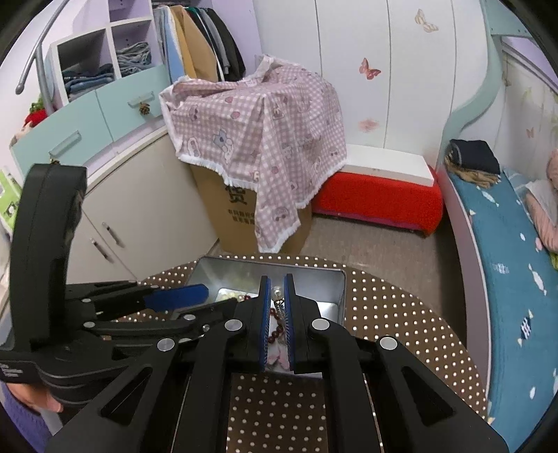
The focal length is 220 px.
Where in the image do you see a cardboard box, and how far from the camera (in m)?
[227, 216], 1.022 m

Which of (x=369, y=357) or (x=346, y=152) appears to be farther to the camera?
(x=346, y=152)

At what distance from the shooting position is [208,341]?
0.066m

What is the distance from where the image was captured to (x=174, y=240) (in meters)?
0.897

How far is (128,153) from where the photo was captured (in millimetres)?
604

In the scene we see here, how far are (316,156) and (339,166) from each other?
194 mm

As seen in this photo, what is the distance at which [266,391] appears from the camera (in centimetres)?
16.1

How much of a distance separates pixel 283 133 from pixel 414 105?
0.914 meters

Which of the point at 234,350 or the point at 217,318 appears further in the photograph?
the point at 217,318

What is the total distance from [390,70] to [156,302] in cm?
137.3

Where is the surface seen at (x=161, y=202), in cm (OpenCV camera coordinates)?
(-47.9, -10.2, 79.3)

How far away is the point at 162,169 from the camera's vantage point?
0.757 metres

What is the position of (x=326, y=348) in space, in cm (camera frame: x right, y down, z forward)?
(1.7, 4.3, 6.7)

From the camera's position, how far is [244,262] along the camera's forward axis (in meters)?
0.197

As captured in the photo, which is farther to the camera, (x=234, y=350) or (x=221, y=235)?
(x=221, y=235)

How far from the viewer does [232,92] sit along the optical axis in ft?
2.280

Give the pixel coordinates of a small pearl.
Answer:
[276, 289]

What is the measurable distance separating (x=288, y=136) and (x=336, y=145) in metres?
0.474

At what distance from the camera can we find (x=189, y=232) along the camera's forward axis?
989 millimetres

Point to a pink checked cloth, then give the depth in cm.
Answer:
(258, 115), 58.1 cm
